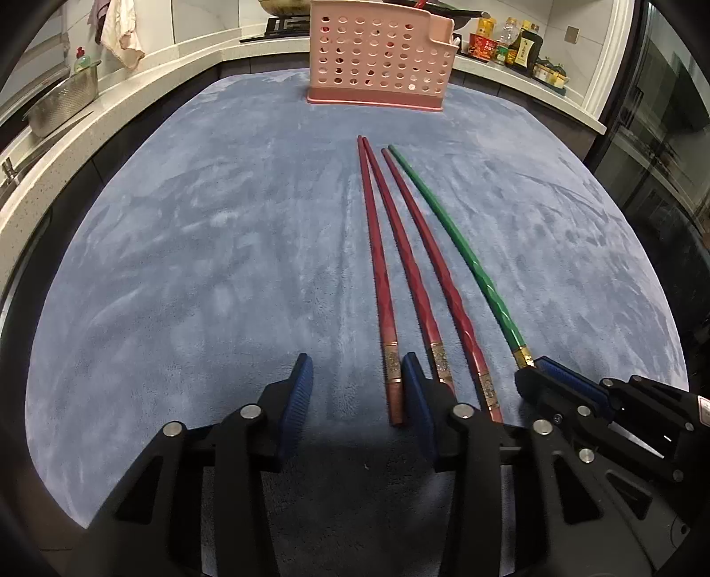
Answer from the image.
(1) Find the depth of pixel (297, 180).
Solution: 7.7 inches
(2) Taking depth into account, what's the distance between pixel (270, 212) and pixel (188, 314)?
Solution: 3.4 inches
(3) What distance is pixel (316, 68) from the camera at?
Solution: 9.8 inches
(4) what is distance of pixel (369, 200) to the camera
Solution: 7.2 inches
(5) How far into the scene is pixel (285, 165), counting from the camera?
Solution: 8.0 inches
(6) quick check: pixel (188, 314) or pixel (270, 212) closer to cam?
Solution: pixel (188, 314)
